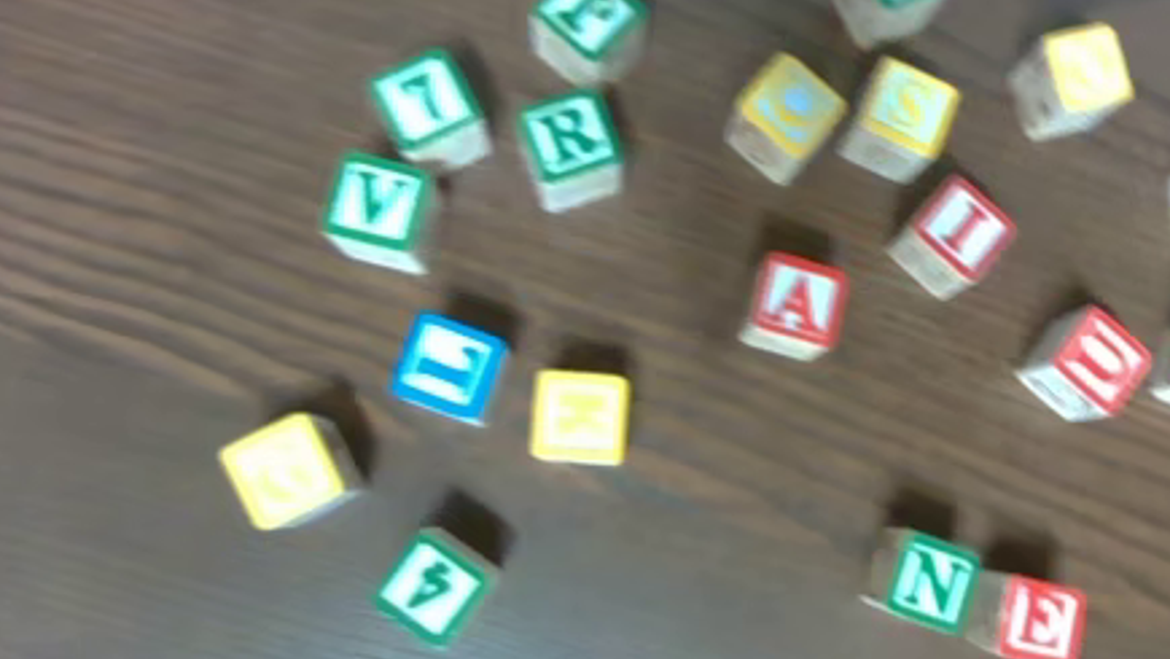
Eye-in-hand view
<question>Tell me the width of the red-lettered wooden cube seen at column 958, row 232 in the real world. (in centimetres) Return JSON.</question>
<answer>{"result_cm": 3.3}</answer>
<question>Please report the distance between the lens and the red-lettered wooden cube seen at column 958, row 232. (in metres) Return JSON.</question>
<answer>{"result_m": 0.322}</answer>
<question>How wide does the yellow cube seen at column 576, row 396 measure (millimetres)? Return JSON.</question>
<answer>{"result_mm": 31}</answer>
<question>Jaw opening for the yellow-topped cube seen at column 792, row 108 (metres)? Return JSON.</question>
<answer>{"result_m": 0.033}</answer>
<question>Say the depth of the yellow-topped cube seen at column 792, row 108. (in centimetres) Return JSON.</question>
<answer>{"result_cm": 31.7}</answer>
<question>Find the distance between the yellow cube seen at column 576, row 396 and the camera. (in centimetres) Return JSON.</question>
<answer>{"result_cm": 30.0}</answer>
